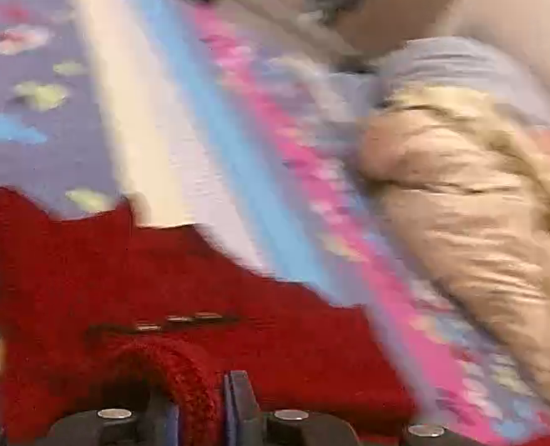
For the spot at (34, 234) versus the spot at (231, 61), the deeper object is the spot at (231, 61).
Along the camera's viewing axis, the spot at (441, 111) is 120.6 cm out.
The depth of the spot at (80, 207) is 63.0 cm.
